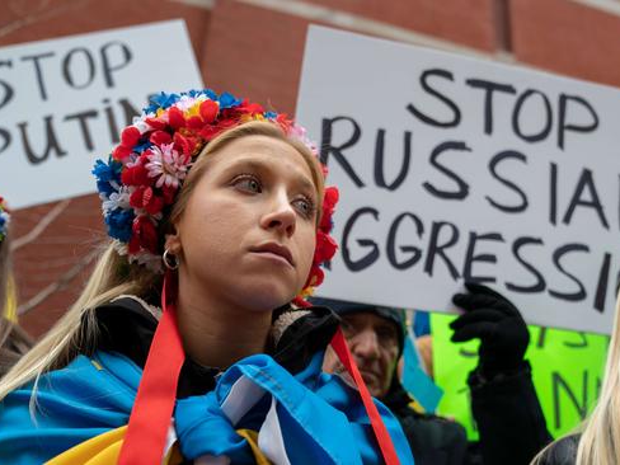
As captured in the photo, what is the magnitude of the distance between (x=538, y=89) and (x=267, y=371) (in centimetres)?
174

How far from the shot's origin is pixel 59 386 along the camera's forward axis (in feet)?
3.91

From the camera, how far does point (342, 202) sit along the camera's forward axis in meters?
2.08

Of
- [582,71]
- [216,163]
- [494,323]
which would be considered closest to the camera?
[216,163]

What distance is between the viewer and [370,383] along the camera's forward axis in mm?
2172

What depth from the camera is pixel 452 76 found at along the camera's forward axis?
2.33m

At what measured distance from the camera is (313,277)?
1.56 m

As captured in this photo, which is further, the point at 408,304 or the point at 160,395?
the point at 408,304

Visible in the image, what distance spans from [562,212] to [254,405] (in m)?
1.48

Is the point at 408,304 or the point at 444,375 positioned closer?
the point at 408,304

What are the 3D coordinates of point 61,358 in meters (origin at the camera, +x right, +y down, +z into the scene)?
(-0.48, 0.24, 1.32)

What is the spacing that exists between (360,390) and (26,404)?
58cm

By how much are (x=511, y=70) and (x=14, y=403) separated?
1.92 m

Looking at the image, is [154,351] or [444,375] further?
[444,375]

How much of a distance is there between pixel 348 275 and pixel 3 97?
1786 mm

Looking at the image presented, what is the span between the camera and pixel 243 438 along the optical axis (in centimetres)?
109

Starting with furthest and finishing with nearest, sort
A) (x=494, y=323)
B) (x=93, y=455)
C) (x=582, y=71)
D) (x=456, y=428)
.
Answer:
(x=582, y=71)
(x=456, y=428)
(x=494, y=323)
(x=93, y=455)

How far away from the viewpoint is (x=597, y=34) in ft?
15.3

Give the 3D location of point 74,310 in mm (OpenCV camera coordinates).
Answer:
(-494, 164, 1441)

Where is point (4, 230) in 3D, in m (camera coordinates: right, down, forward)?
(-0.92, -0.01, 2.07)

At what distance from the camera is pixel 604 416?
5.39 feet

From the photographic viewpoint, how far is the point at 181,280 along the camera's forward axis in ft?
4.47

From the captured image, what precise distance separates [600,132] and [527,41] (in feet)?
7.35
